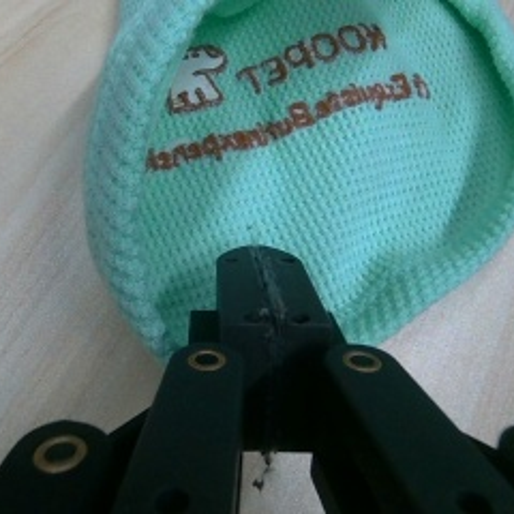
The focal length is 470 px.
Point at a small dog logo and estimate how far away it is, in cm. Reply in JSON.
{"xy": [195, 95], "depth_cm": 12.0}
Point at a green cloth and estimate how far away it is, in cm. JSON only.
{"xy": [322, 129], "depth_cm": 10.8}
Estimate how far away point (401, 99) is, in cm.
12.0
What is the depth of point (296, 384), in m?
0.076
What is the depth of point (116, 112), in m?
0.096
